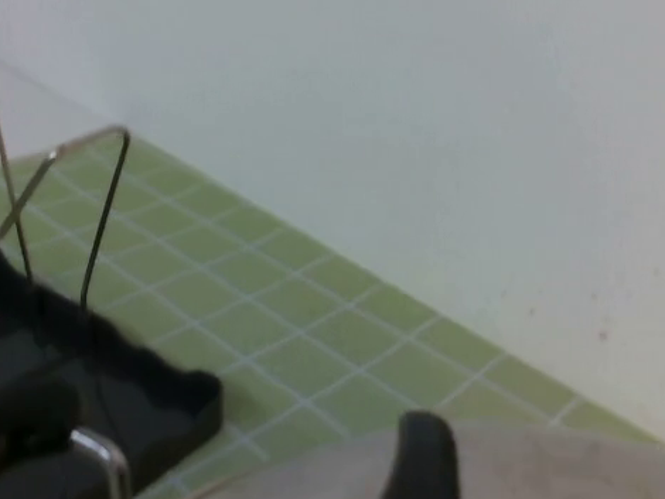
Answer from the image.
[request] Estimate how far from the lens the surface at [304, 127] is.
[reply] 57 cm
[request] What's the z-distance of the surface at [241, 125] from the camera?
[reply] 63 cm
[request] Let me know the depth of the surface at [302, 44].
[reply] 54 cm
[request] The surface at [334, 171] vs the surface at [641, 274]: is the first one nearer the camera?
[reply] no
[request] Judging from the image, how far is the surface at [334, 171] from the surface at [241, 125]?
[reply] 10 cm
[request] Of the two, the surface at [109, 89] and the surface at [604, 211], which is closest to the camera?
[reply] the surface at [604, 211]
